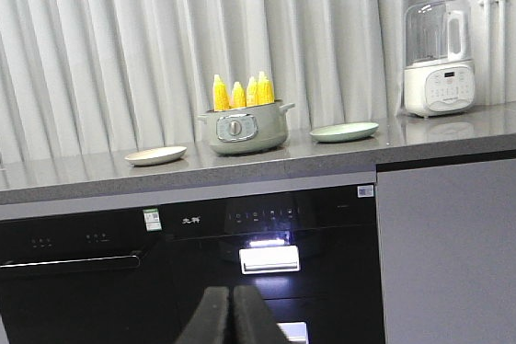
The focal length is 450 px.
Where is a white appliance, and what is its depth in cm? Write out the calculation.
Position in the image: (439, 74)
Edges: (406, 58), (470, 58)
Span in pixels = 470 - 406 = 64 px
Physical span ≈ 22.5 cm
Depth = focal length × physical span / span in pixels = 450 × 22.5 / 64 = 158.2 cm
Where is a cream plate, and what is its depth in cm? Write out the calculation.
Position in the image: (159, 155)
Edges: (128, 160), (184, 151)
Span in pixels = √((184 - 128)² + (160 - 151)²) = 57 px
Physical span ≈ 19.0 cm
Depth = focal length × physical span / span in pixels = 450 × 19.0 / 57 = 150.0 cm
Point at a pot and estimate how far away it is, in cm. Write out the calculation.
Position in the image: (255, 128)
Edges: (208, 134), (285, 123)
Span in pixels = √((285 - 208)² + (134 - 123)²) = 78 px
Physical span ≈ 23.2 cm
Depth = focal length × physical span / span in pixels = 450 × 23.2 / 78 = 133.8 cm
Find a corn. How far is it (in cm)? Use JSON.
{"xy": [220, 94], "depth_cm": 140.7}
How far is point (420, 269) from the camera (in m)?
1.223
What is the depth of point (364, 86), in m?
1.709
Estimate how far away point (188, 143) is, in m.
1.874
